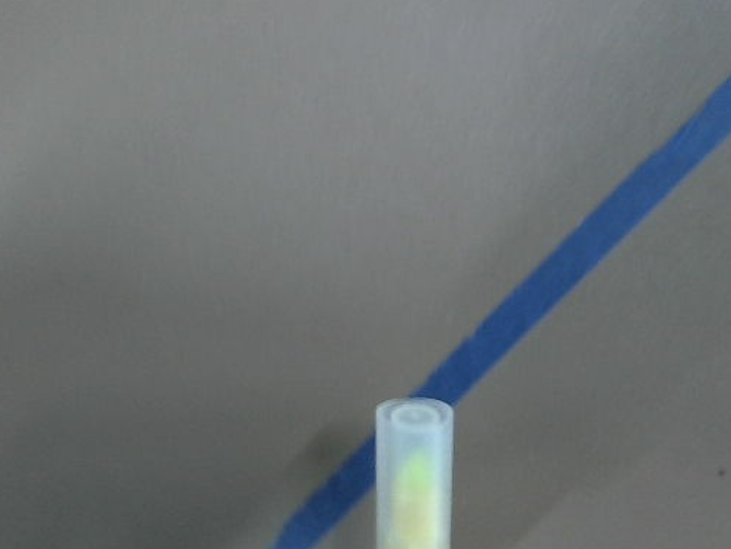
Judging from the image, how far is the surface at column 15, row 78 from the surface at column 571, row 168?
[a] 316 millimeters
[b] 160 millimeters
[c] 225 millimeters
b
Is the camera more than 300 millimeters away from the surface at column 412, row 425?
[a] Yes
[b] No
b
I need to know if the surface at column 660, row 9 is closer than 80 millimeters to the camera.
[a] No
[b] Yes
a
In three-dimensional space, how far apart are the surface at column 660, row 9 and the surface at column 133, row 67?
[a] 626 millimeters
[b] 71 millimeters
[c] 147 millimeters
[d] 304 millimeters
c
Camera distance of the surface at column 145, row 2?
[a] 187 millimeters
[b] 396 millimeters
a
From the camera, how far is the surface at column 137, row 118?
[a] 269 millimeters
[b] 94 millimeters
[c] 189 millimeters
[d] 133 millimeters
c
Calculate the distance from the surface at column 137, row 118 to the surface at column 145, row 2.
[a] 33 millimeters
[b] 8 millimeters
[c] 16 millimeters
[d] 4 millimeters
a
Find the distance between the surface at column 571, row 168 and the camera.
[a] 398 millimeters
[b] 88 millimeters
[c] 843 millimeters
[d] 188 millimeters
d
